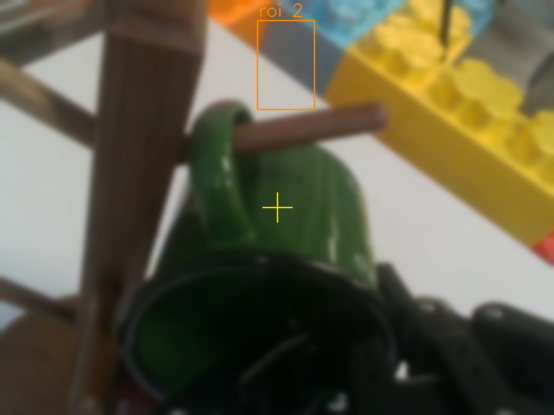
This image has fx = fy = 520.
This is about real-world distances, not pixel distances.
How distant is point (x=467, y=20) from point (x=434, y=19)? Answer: 11.3 cm
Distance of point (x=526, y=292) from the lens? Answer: 54.0 cm
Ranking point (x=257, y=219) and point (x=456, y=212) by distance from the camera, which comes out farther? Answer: Point (x=456, y=212)
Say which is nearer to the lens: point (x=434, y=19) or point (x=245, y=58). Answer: Point (x=245, y=58)
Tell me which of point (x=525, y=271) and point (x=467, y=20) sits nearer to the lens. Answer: Point (x=525, y=271)
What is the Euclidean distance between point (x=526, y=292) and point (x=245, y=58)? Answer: 40.5 cm
